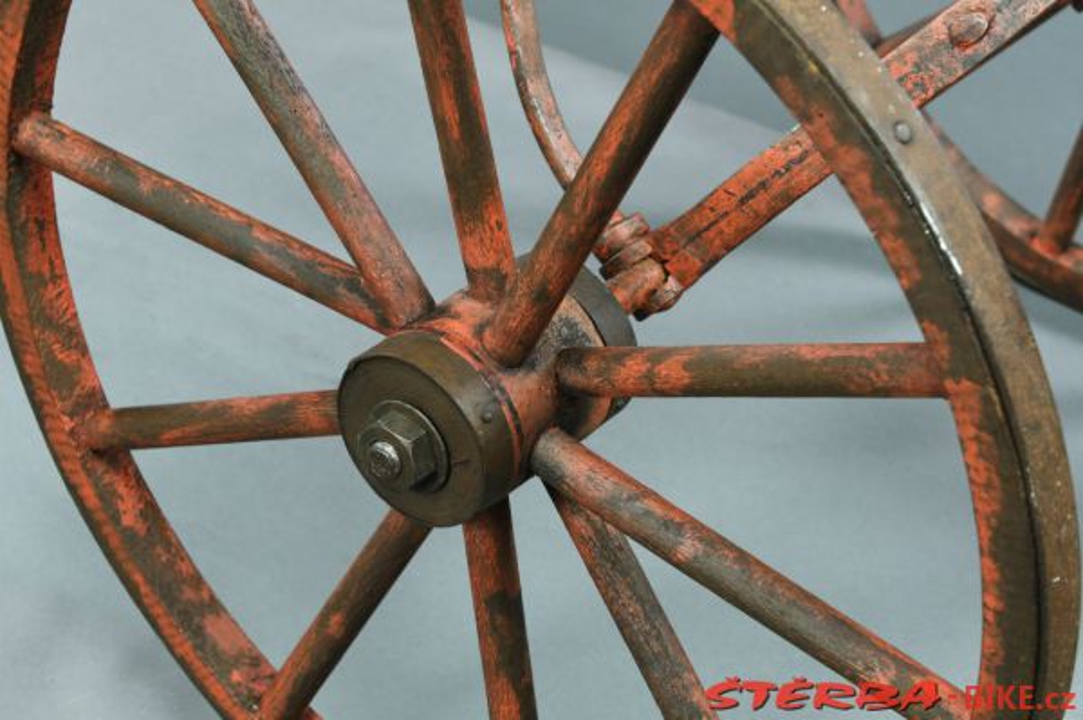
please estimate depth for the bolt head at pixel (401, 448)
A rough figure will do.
That's 95 cm.
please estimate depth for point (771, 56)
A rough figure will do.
That's 80 cm.
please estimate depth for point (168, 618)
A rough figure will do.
That's 115 cm.
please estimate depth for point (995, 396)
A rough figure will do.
That's 80 cm.
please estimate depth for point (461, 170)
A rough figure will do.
That's 97 cm.
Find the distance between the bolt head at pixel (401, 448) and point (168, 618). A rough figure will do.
Around 25 cm, point to point.
